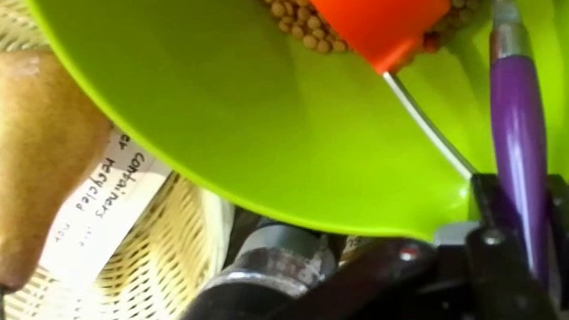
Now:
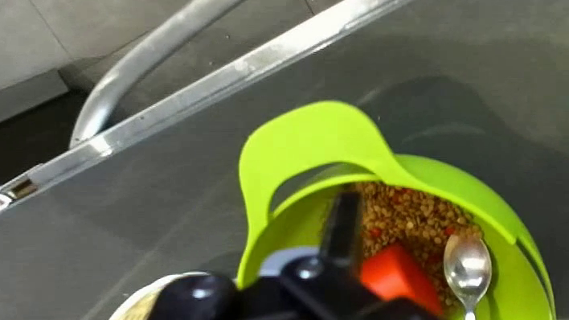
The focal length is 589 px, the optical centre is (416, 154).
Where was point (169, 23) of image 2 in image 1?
out of view
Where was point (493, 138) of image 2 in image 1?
out of view
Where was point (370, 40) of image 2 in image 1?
out of view
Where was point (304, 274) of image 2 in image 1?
on the gripper
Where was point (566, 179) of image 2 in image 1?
out of view
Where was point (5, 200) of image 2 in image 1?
out of view
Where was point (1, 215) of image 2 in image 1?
out of view
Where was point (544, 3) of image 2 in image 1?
out of view
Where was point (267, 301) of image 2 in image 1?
on the gripper
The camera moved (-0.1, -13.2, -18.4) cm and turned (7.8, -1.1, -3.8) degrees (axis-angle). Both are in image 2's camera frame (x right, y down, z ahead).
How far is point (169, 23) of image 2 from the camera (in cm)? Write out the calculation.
Match in image 1: out of view, so can't triangulate
Estimated depth ≈ 47.9 cm
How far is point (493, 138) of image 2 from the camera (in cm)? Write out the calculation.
Match in image 1: out of view, so can't triangulate
Estimated depth ≈ 37.5 cm
